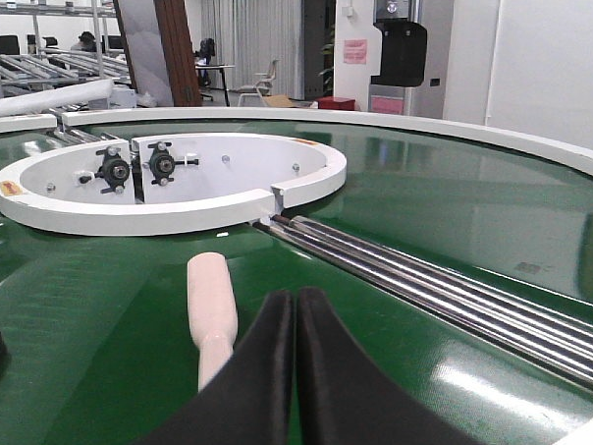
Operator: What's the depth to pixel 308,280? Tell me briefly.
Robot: Looks like 554mm.
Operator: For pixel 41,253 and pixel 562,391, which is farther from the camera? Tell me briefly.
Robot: Pixel 41,253, by depth.
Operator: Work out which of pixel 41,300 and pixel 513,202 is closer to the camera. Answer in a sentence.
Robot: Pixel 41,300 is closest.
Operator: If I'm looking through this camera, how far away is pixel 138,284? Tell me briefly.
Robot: 542mm.
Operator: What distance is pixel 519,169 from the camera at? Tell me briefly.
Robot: 1033mm or so.
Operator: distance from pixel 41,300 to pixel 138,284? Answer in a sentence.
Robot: It comes to 97mm.
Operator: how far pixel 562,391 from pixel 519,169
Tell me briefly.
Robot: Roughly 744mm in a straight line.
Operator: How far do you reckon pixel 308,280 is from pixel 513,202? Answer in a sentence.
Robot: It's about 457mm.
